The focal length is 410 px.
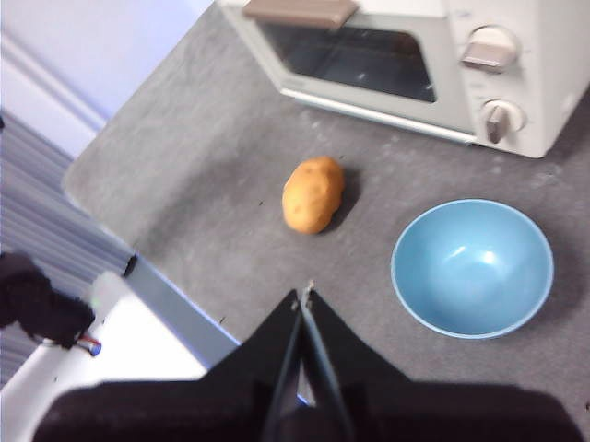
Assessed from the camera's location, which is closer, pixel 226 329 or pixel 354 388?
pixel 354 388

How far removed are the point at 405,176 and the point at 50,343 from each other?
0.507 meters

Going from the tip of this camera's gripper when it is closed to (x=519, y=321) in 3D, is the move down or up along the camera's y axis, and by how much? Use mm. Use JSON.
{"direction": "down", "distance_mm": 47}

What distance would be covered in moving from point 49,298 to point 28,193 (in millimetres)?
1091

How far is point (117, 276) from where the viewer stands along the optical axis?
1.969 ft

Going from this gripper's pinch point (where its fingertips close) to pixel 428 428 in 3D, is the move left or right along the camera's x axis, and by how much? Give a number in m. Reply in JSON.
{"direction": "right", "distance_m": 0.016}

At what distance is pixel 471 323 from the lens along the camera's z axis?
35.2 centimetres

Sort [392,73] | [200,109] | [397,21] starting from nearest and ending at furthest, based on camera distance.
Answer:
1. [397,21]
2. [392,73]
3. [200,109]

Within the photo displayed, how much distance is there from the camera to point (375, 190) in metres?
0.481

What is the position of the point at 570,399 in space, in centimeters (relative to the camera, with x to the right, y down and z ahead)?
(19.9, 13.4, 30.8)

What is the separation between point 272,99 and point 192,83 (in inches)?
8.78

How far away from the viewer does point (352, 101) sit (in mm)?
510

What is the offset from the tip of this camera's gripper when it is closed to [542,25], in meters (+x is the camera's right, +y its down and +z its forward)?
(0.156, -0.152, 0.136)

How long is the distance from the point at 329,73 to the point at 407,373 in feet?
1.124

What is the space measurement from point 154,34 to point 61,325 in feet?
3.962

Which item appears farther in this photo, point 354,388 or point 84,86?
point 84,86

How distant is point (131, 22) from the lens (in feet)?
4.504

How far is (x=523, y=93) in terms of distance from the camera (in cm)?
32.4

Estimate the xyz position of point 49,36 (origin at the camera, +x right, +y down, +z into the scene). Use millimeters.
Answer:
(-767, -557, 1262)

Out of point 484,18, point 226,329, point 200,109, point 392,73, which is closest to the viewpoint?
point 484,18

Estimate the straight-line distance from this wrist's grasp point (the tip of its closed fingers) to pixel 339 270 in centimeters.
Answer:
31.9

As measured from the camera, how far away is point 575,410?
30.4 cm

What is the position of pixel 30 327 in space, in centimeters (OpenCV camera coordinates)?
(-32.7, 13.0, 50.3)

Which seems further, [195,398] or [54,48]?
[54,48]

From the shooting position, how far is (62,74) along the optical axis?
132.7 centimetres

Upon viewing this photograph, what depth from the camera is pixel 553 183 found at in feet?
1.296

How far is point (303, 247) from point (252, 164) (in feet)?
0.576
